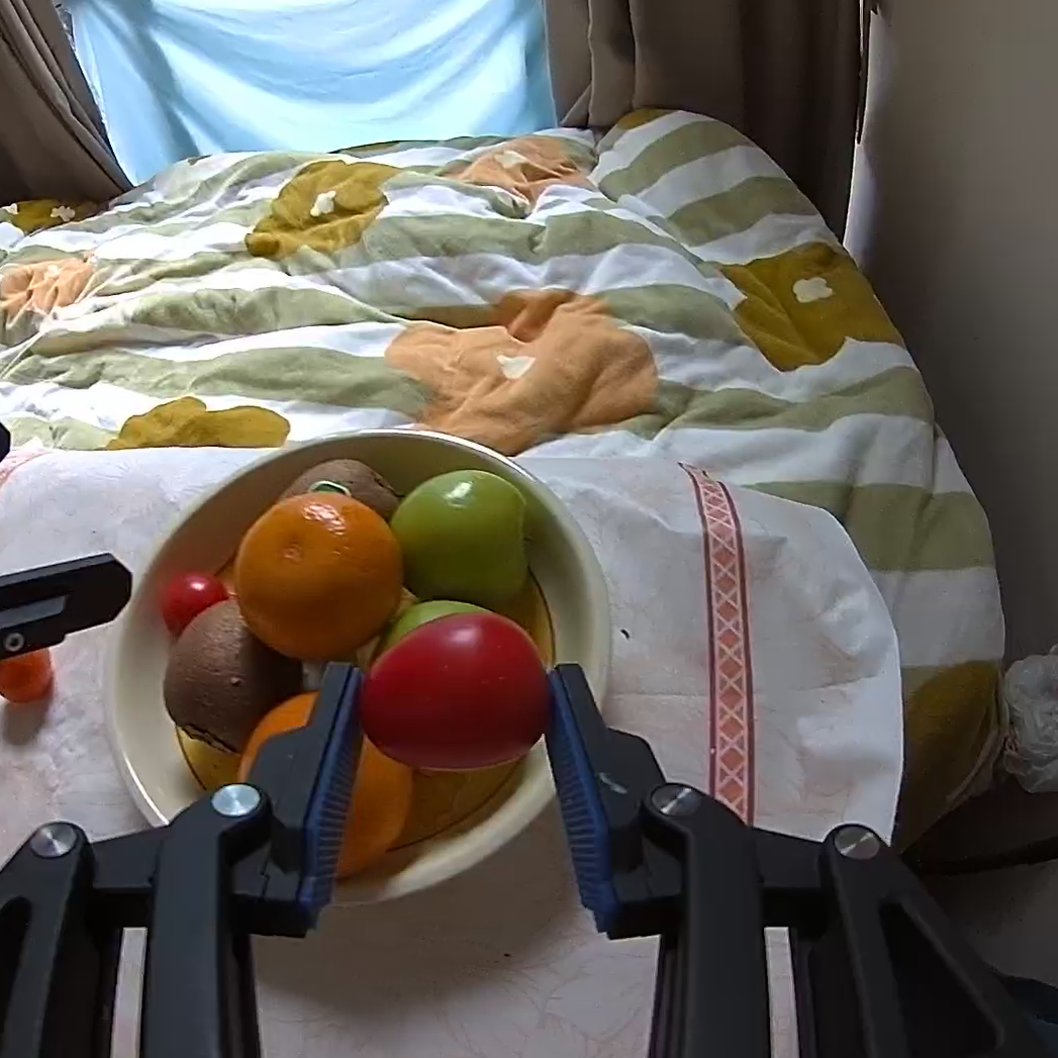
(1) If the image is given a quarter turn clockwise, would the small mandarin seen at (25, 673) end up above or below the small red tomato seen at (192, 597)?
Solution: above
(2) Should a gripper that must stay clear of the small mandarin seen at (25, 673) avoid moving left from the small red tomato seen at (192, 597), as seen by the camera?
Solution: yes
